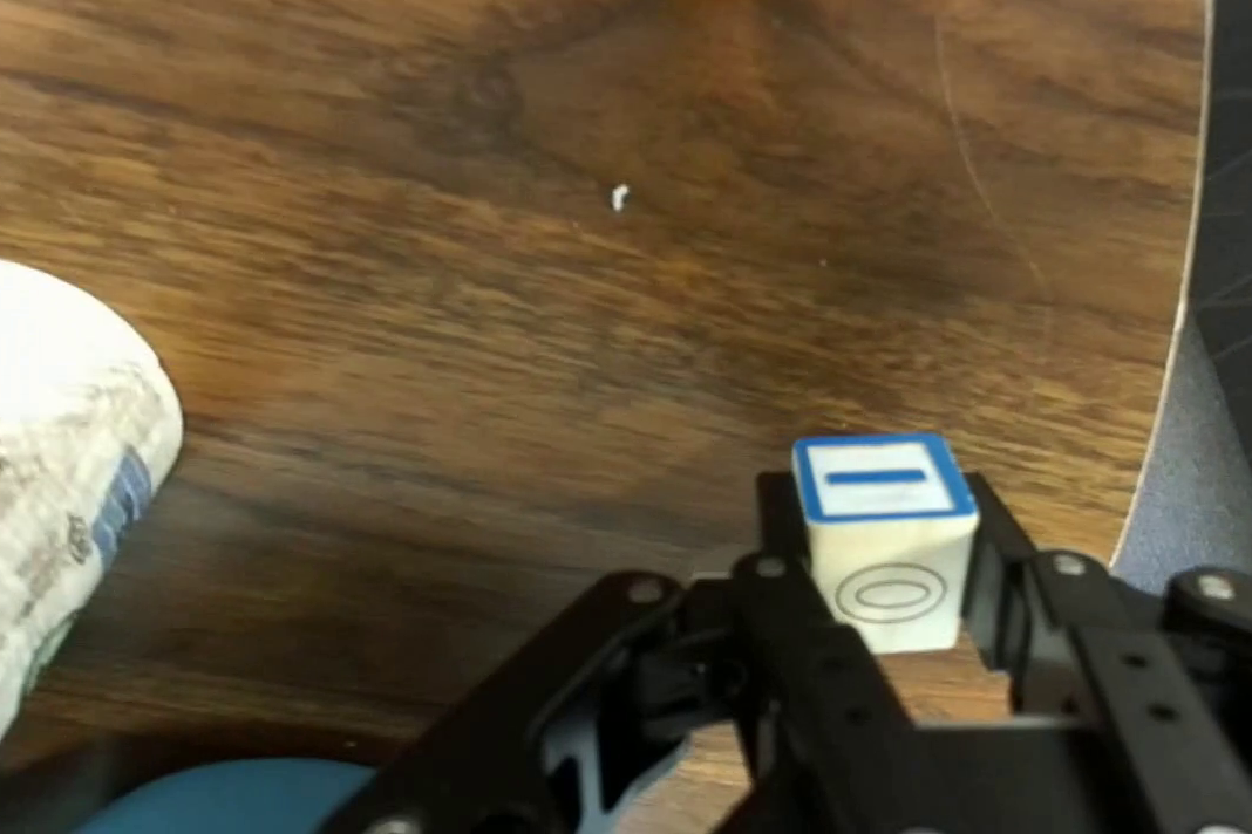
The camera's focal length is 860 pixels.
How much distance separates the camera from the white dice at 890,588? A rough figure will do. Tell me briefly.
Seen from the camera, the white dice at 890,588 lies at a depth of 15 centimeters.
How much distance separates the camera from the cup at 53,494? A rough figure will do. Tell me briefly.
Seen from the camera, the cup at 53,494 lies at a depth of 14 centimeters.
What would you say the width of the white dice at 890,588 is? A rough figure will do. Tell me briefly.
From the image, the width of the white dice at 890,588 is estimated at 3 centimeters.
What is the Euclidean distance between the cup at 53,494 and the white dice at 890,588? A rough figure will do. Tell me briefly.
Going straight from the cup at 53,494 to the white dice at 890,588 covers 14 centimeters.
